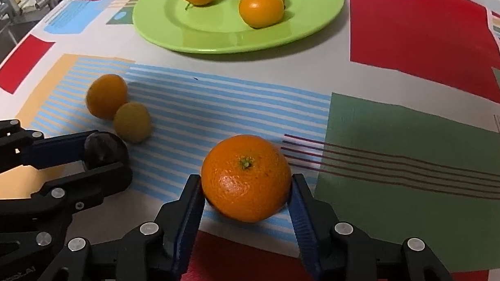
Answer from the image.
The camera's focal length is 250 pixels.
Q: If a grasp were aimed at the exact centre of this view, on which side of the tap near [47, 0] would the gripper close, left or right?
A: Right.
Q: To widen the gap between the orange near [245, 174] and the tap by nudging only the tap, which side of the tap do you touch, right or left, in the camera's view?
A: Right.
Q: Rebuilding this photo as paper cutout layers, should the tap be placed behind the speckled yellow fruit near [134, 128]?
A: Yes.
Q: Going left to right through the image, is the speckled yellow fruit near [134, 128] the first of the speckled yellow fruit near [134, 128] and the orange near [245, 174] you would count?
A: Yes.
